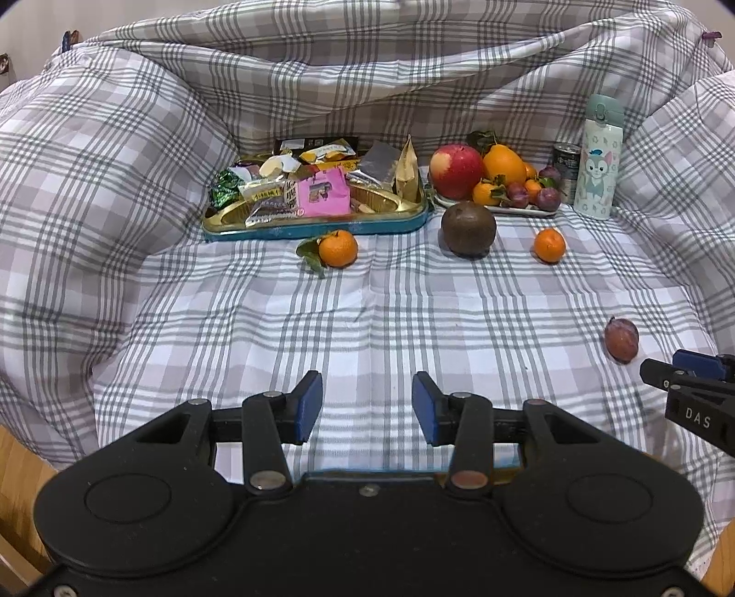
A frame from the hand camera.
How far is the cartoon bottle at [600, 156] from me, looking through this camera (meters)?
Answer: That's 0.384m.
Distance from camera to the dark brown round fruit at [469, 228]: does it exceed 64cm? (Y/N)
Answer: N
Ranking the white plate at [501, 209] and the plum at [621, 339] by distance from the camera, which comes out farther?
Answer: That's the white plate.
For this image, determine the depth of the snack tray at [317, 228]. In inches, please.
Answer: That's 16.2in.
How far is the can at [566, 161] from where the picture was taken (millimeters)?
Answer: 447mm, roughly.
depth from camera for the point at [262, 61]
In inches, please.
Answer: The camera is 15.3in from the point at [262, 61].
